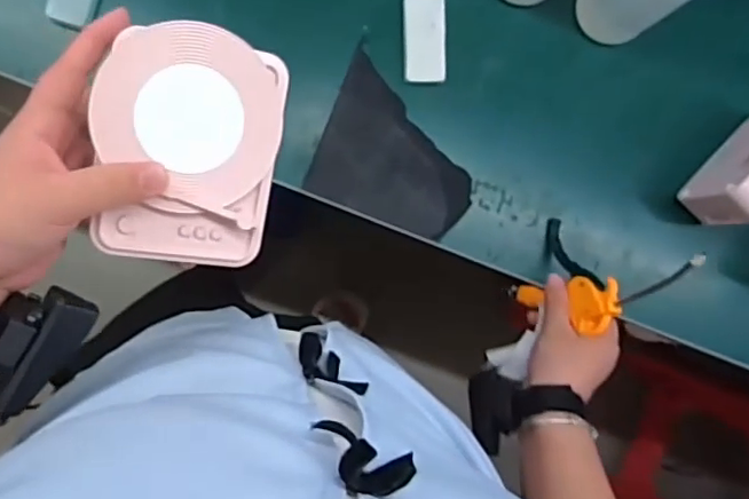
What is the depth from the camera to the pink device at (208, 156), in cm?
37.8
